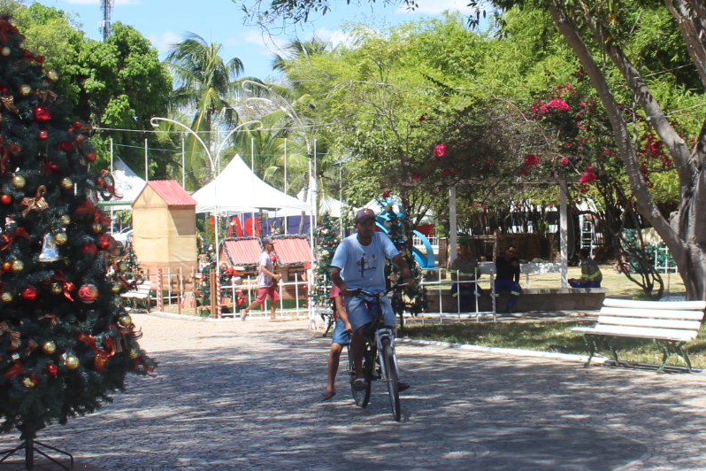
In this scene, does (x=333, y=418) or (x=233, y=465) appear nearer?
(x=233, y=465)

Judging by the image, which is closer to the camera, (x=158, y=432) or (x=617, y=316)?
(x=158, y=432)

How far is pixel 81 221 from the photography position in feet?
22.5

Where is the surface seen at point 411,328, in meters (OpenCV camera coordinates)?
(0.95, 1.46, 18.68)

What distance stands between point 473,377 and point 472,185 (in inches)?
259

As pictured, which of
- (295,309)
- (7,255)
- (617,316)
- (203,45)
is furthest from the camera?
(203,45)

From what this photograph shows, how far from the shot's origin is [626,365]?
13.0 meters

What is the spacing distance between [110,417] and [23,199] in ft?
15.1

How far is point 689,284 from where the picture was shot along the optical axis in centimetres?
1696

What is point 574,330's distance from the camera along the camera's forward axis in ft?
54.4

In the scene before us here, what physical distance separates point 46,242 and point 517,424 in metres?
4.34

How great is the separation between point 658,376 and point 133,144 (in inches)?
2020

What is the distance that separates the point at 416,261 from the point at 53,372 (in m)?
13.4

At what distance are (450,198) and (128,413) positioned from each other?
9185mm

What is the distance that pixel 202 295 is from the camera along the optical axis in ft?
85.0

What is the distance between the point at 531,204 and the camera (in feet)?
100

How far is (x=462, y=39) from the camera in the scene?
40728mm

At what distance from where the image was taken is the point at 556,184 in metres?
19.3

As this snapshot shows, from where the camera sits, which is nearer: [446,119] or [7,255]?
[7,255]

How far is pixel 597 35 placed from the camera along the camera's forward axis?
1566 centimetres

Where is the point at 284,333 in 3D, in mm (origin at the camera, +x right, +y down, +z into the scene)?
(-1080, 1559, 19416)

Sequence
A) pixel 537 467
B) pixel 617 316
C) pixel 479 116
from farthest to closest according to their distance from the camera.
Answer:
pixel 479 116, pixel 617 316, pixel 537 467

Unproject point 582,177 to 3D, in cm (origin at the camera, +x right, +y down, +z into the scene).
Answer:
(383, -96, 1930)
